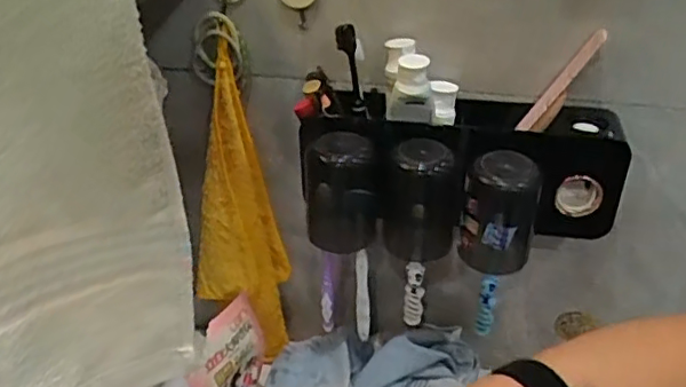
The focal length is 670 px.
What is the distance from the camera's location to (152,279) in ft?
1.221

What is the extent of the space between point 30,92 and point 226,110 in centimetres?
40.3

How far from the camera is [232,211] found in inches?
29.37

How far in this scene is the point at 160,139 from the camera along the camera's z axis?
0.329m

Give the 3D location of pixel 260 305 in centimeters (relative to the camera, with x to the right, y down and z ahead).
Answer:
(-9.8, 13.2, 79.2)

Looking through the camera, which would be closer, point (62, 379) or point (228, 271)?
point (62, 379)

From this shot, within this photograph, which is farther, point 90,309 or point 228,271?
point 228,271

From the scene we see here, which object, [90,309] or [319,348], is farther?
[319,348]

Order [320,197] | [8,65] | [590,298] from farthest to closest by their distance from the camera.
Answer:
[590,298], [320,197], [8,65]

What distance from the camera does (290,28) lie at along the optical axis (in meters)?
0.663

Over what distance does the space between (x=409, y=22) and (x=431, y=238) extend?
0.214 m

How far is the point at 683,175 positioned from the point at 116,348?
577 millimetres

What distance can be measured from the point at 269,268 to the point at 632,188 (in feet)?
1.342

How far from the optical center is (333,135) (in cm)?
61.1

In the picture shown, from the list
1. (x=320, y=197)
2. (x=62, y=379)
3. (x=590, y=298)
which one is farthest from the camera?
(x=590, y=298)

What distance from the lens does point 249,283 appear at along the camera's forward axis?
0.781 meters

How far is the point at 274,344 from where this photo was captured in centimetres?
83.4

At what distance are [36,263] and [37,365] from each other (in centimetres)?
5.6

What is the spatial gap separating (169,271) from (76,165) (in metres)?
0.085

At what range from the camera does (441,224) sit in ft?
2.051

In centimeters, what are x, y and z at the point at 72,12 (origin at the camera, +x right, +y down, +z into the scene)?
(-11.0, -7.4, 27.2)

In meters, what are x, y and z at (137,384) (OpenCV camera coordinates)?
(-0.121, 0.112, 0.393)

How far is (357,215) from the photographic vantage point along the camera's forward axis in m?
0.636
